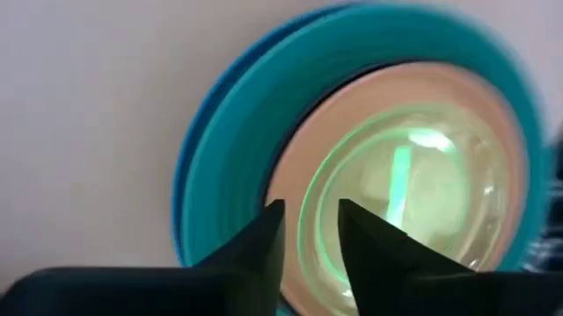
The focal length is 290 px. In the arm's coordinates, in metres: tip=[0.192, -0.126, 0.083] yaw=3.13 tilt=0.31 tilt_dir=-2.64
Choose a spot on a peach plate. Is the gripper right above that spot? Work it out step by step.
Peach plate: at (290, 167)
Spot straight below the gripper: (273, 173)
Offset right in the image ≈ 0.011 m
Offset up in the image ≈ 0.004 m
Image right, in the arm's axes = (cos(yaw), sin(yaw)) = (cos(3.13), sin(3.13)) = (-1.000, 0.012)
Image up, in the arm's axes = (-sin(yaw), cos(yaw)) = (-0.012, -1.000)
Move = offset right × image right + offset up × image up = 0.011 × (-1.000, 0.012) + 0.004 × (-0.012, -1.000) = (-0.011, -0.004) m
Target = tip + move = (0.192, -0.126) + (-0.011, -0.004) = (0.181, -0.130) m
Length of the move = √((-0.011)² + (-0.004)²) = 0.012 m
Lined up (within 0.02 m)? 0.012 < 0.02, so yes
